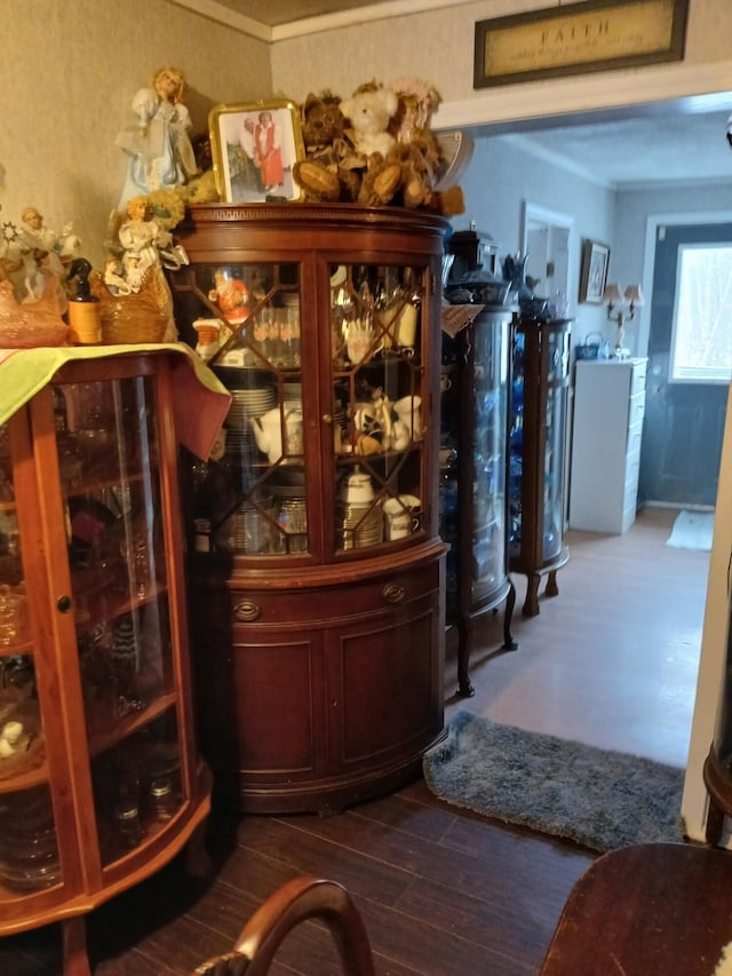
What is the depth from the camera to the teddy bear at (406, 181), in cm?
205.5
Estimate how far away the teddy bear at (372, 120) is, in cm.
208.2
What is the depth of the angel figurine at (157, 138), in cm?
202.1
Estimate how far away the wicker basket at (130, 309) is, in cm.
177.2
